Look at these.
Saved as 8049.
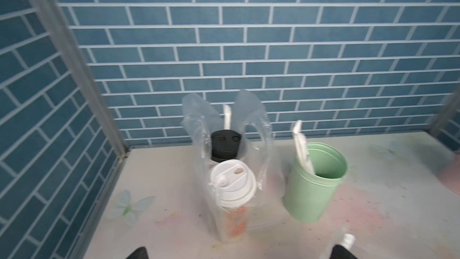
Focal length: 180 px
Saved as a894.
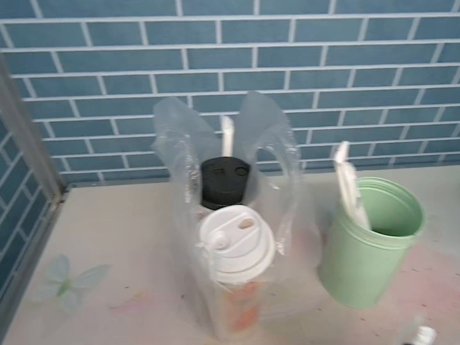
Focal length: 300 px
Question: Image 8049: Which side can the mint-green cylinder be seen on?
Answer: right

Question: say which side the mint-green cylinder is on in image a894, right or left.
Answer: right

